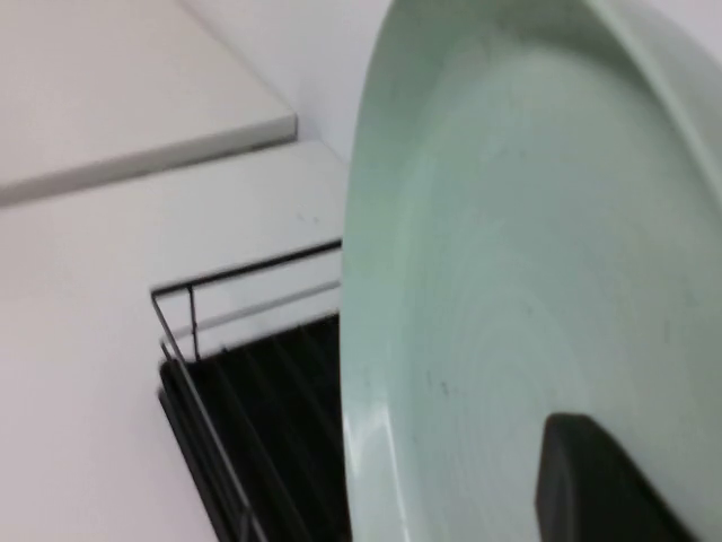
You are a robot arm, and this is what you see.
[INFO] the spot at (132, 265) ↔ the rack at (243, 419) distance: 228 mm.
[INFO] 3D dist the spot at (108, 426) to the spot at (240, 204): 292 mm.
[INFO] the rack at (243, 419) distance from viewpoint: 543 mm.
